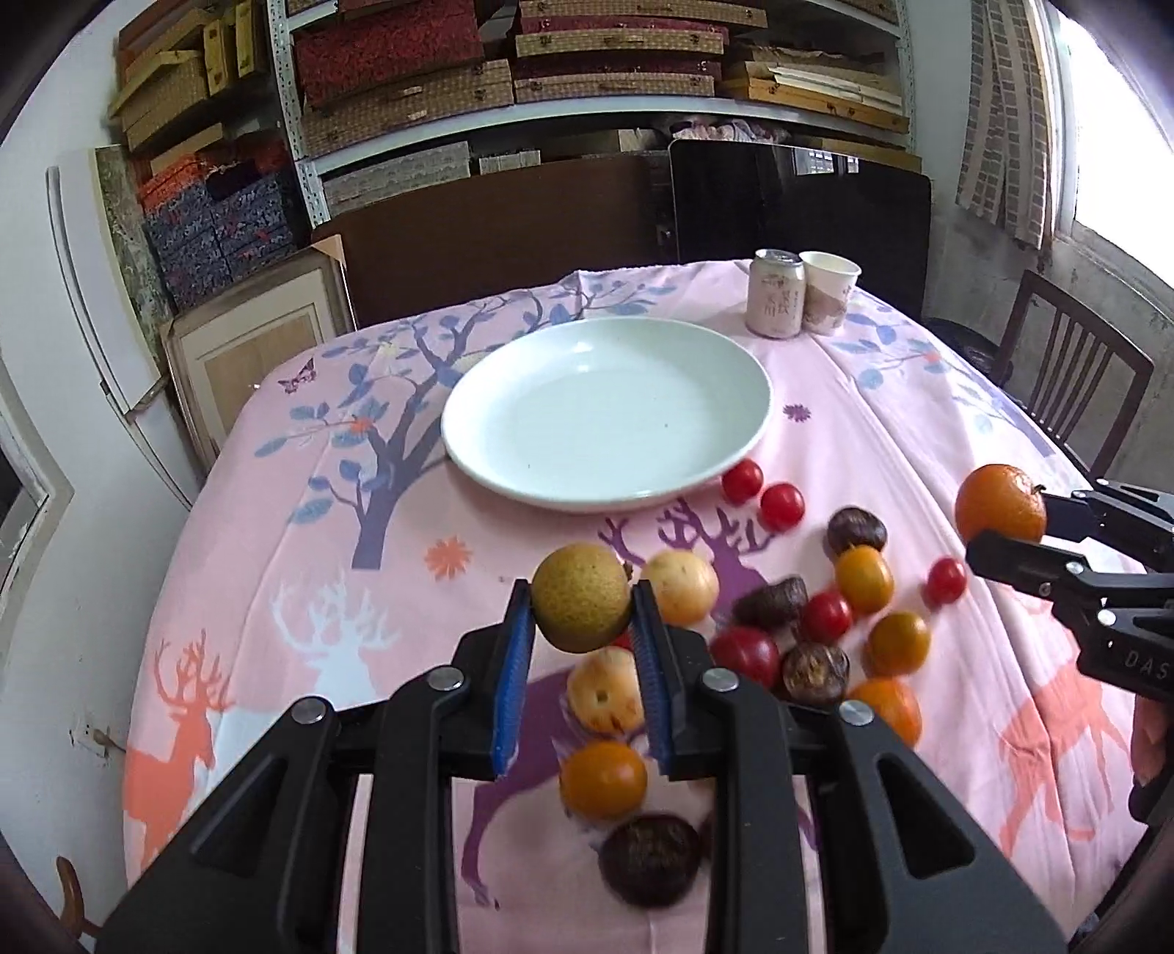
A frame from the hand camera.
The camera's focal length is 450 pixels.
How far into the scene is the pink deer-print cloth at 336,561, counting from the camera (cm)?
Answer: about 28.3 centimetres
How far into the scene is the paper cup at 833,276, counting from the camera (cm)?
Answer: about 38.9 centimetres
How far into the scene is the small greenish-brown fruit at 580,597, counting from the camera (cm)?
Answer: about 10.7 centimetres
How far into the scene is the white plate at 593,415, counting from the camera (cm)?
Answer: about 36.3 centimetres
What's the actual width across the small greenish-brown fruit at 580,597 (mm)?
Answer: about 25 millimetres
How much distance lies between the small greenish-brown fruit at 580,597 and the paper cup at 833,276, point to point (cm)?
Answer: about 46.2 centimetres
